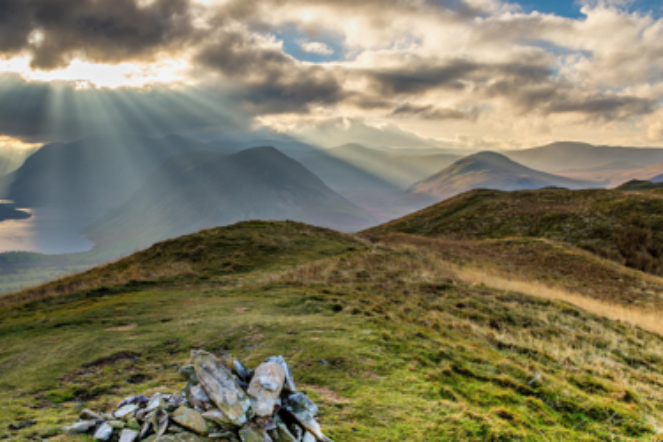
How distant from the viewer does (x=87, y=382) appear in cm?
822

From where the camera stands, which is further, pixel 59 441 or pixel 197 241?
pixel 197 241

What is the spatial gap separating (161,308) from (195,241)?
19.4 m

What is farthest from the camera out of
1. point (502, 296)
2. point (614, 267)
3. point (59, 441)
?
point (614, 267)

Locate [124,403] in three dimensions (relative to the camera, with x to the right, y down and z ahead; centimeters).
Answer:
(-344, 303, 620)

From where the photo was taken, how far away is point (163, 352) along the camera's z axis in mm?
10150

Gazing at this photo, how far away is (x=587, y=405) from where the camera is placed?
8.53m

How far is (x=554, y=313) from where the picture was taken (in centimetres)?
1730

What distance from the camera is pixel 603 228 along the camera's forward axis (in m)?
45.5

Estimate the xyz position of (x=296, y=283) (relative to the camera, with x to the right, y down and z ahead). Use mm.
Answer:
(-2036, 3369, 20719)

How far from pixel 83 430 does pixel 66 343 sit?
7104 mm

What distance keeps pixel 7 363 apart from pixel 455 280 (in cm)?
1976

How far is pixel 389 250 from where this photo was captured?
34.1 meters

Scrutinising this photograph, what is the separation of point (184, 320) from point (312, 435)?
8914 mm

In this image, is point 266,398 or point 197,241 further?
point 197,241

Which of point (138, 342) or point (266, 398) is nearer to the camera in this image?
point (266, 398)

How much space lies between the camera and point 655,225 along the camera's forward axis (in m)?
44.0

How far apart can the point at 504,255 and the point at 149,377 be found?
3379 centimetres

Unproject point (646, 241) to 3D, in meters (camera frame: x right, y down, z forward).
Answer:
(29.94, 2.05, 41.34)

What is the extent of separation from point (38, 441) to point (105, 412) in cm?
122

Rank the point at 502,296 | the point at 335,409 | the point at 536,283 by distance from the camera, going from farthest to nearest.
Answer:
1. the point at 536,283
2. the point at 502,296
3. the point at 335,409

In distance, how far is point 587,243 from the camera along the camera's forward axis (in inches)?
1692

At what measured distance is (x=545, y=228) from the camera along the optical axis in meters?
49.1
